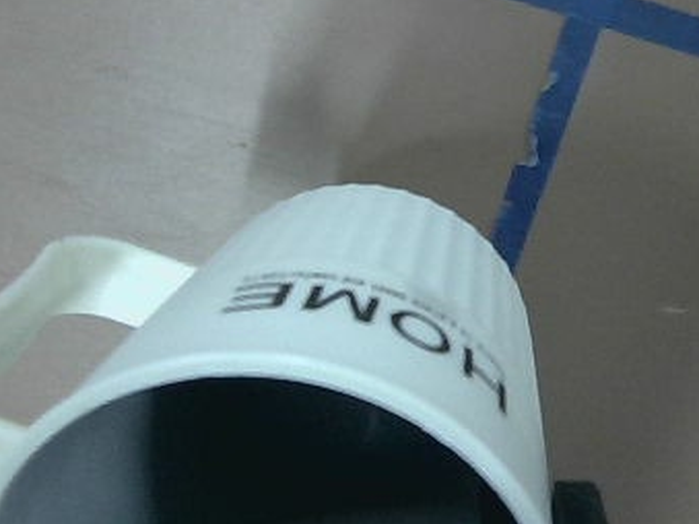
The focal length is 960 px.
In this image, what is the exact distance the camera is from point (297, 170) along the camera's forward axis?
269 mm

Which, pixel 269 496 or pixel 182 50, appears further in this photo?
pixel 182 50

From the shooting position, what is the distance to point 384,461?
22.9 centimetres

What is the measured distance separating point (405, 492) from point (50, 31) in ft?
0.51

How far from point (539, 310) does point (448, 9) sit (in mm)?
88

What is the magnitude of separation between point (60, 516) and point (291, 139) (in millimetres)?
133

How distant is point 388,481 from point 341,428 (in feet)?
0.06

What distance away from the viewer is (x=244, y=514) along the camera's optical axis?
0.21 metres

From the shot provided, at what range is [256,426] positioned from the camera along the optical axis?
0.738 ft

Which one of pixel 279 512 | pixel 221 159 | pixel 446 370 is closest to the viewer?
pixel 446 370

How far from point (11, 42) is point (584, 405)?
0.19 meters

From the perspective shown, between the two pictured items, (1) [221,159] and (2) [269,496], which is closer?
(2) [269,496]

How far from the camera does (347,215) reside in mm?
182

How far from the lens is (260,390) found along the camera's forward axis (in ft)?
0.75

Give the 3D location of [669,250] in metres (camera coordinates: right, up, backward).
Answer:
(0.088, 0.003, -0.257)

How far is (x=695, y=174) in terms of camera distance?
249 mm

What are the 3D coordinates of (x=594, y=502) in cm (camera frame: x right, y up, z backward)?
(3.8, -3.7, -14.8)

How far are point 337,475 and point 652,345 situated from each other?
0.10 metres

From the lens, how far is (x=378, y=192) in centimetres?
19.7

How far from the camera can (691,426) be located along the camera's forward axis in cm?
27.2

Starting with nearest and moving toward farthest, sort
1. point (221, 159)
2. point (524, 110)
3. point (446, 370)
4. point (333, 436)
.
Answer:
point (446, 370), point (333, 436), point (524, 110), point (221, 159)

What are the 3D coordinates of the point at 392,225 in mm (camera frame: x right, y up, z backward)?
(8, 7, -178)

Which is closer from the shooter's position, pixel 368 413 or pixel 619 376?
pixel 368 413
